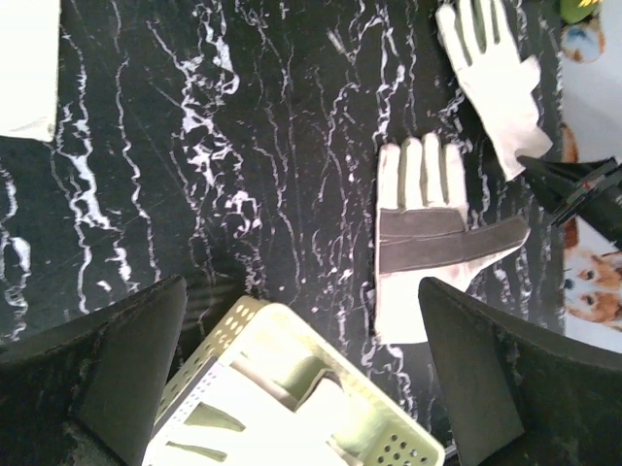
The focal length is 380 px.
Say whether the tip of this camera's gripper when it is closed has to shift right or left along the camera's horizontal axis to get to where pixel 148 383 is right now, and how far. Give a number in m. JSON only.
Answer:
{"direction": "left", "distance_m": 0.046}

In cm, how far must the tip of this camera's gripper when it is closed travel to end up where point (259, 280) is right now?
24.4

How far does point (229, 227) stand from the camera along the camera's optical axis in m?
0.370

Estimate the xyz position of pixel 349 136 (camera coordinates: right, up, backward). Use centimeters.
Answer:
(5.1, 11.3, -42.8)

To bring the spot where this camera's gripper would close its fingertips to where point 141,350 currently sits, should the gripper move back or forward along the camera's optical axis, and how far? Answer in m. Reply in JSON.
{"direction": "back", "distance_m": 0.039}

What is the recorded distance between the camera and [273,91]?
0.382 meters

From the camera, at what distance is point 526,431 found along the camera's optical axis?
0.253 ft

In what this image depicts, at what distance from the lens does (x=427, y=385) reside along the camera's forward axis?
51.6 centimetres

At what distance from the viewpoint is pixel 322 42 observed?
1.327ft

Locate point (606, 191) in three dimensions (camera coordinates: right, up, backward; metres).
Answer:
(0.379, 0.056, -0.470)

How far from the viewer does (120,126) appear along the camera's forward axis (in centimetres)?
31.9

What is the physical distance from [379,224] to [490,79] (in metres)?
0.275

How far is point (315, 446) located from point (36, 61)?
42.6cm

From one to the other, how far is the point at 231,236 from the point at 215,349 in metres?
0.108

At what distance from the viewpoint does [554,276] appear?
64.7cm

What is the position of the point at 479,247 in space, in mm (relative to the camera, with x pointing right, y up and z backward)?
(209, -13, -451)

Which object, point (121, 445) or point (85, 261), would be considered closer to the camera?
point (121, 445)

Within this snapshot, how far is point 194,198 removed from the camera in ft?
1.156

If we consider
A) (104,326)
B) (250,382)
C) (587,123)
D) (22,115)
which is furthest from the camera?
(587,123)

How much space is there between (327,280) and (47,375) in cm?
36.5

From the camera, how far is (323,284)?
42.5 cm

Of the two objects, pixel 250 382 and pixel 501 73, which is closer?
pixel 250 382

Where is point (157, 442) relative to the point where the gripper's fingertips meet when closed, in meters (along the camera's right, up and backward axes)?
(-0.103, -0.129, -0.121)

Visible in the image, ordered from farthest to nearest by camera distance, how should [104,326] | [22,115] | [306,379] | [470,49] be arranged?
1. [470,49]
2. [306,379]
3. [22,115]
4. [104,326]

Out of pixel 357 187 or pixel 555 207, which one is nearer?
pixel 357 187

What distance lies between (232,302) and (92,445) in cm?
29.2

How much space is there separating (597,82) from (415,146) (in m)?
0.444
